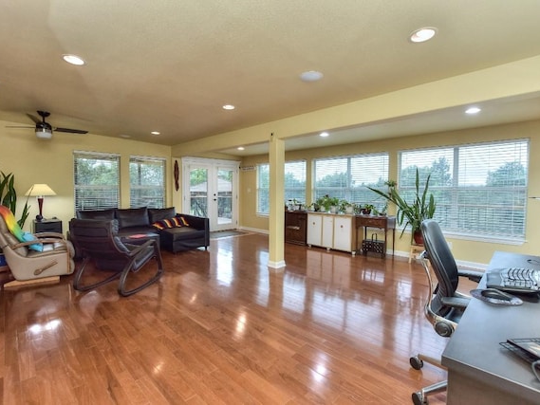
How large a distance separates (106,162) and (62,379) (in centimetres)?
492

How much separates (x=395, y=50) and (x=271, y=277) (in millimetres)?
3009

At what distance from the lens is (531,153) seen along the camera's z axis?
409 centimetres

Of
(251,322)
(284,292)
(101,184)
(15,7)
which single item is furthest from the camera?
(101,184)

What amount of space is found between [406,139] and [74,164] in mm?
6428

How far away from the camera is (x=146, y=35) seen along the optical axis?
6.24ft

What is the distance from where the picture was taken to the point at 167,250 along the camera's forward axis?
5276mm

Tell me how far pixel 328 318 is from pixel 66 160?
5.44 meters

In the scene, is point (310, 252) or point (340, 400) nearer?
point (340, 400)

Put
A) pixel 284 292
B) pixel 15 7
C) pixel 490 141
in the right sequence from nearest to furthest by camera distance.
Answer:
pixel 15 7
pixel 284 292
pixel 490 141

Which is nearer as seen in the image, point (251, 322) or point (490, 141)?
point (251, 322)

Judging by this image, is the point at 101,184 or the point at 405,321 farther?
the point at 101,184

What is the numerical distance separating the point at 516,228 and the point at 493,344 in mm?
4655

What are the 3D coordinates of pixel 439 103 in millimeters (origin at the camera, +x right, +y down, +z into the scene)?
(1646, -958, 2674)

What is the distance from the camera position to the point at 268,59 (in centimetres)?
226

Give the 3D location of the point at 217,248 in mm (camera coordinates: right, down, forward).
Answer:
(-1104, 978, 5662)

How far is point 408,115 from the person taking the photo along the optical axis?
2900 millimetres

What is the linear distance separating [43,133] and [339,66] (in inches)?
169

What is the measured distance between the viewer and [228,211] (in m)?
8.18

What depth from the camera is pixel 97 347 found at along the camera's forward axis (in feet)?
6.86

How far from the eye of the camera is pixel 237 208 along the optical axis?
8.38 m

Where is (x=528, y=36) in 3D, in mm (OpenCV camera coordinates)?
(1797, -1158, 1934)

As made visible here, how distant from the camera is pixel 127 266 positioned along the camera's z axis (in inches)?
126
